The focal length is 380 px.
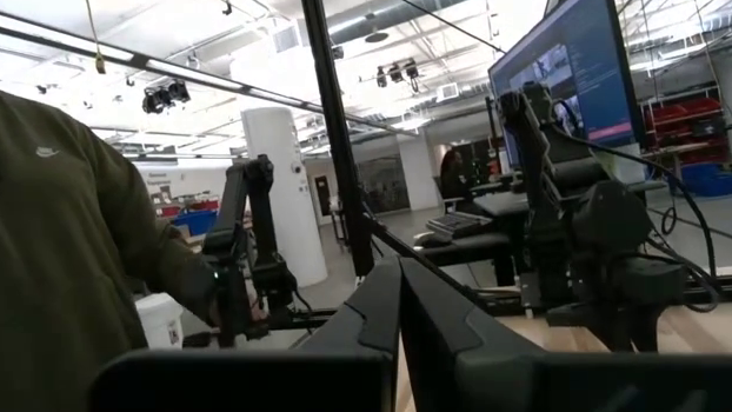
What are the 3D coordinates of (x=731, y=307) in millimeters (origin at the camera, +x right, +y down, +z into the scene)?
(546, 152, 570)

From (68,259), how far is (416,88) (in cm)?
509.9

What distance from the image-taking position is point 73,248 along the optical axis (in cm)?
42.9

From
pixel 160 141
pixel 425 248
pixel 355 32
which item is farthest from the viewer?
pixel 160 141

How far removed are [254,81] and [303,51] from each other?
1.923 feet

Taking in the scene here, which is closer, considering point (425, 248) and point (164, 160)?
point (425, 248)

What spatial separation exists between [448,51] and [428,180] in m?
1.703

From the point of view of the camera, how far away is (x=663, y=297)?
39.9 cm

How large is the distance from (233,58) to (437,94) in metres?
2.709

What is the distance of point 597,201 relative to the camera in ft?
1.391

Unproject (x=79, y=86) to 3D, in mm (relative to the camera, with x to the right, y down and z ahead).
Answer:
(-2688, -1121, 3515)

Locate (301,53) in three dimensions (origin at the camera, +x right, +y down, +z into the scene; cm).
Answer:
(-63.5, -150.9, 376.6)

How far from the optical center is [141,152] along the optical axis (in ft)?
13.985

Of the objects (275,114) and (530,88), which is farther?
(275,114)

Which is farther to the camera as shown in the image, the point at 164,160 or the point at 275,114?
the point at 164,160

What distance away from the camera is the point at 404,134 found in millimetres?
5138

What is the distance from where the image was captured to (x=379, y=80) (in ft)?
16.517

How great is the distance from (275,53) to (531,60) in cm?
310.3

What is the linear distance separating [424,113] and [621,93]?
440.2 centimetres

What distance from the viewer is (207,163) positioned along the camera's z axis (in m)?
4.790

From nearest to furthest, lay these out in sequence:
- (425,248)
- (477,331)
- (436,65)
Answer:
(477,331)
(425,248)
(436,65)

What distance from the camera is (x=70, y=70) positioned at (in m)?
3.312

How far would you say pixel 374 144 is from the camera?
508.5 cm
